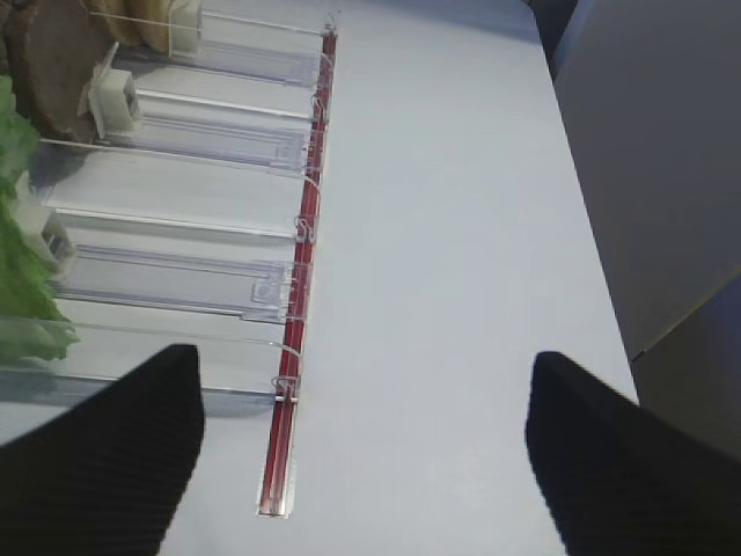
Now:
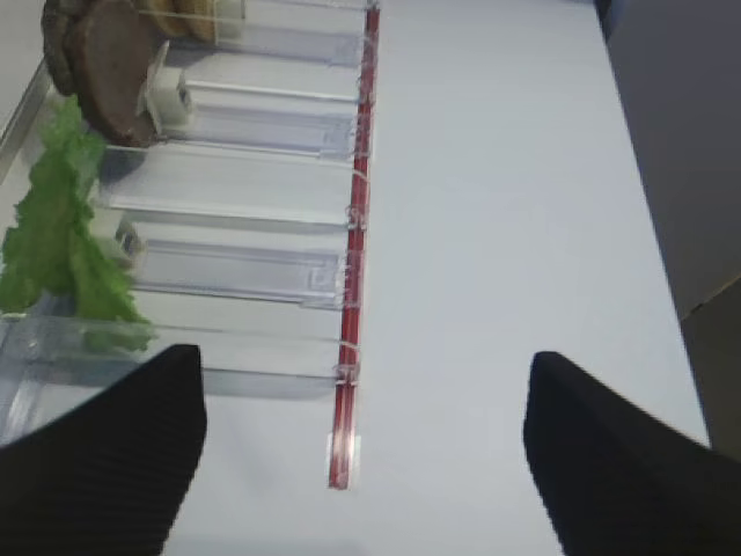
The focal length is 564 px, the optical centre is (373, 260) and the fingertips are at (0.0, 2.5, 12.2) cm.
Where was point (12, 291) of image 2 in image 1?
out of view
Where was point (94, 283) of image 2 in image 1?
[10, 276]
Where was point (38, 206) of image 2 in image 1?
out of view
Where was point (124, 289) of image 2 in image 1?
[44, 280]
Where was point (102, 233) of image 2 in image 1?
[28, 229]
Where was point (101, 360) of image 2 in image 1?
[13, 372]
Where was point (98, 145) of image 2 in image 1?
[32, 135]
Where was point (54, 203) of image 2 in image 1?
out of view
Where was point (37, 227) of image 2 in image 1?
out of view
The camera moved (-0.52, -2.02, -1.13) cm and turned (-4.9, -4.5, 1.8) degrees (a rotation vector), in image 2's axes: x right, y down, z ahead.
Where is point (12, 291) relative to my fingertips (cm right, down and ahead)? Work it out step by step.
Match in image 1: out of view, so can't triangulate
Estimated depth ~ 25.9 cm
Right of the camera ~ -16.4 cm
Down from the camera ~ 1.4 cm
From the fingertips = (right, down, depth) - fingertips = (-16.4, 1.4, 25.9) - (0.0, 2.5, 12.2) = (-16.4, -1.1, 13.7) cm
Between the fingers? no
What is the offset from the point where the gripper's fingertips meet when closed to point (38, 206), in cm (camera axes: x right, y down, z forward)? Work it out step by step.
Match in image 1: out of view, so can't triangulate
Estimated depth ~ 26.1 cm
Right of the camera = (x - centre x) * depth / focal length = (38 - 373) * 26.1 / 564 = -15.5 cm
Down from the camera = (y - centre y) * depth / focal length = (206 - 260) * 26.1 / 564 = -2.5 cm
From the fingertips = (right, down, depth) - fingertips = (-15.5, -2.5, 26.1) - (0.0, 2.5, 12.2) = (-15.5, -5.0, 13.9) cm
Between the fingers? no
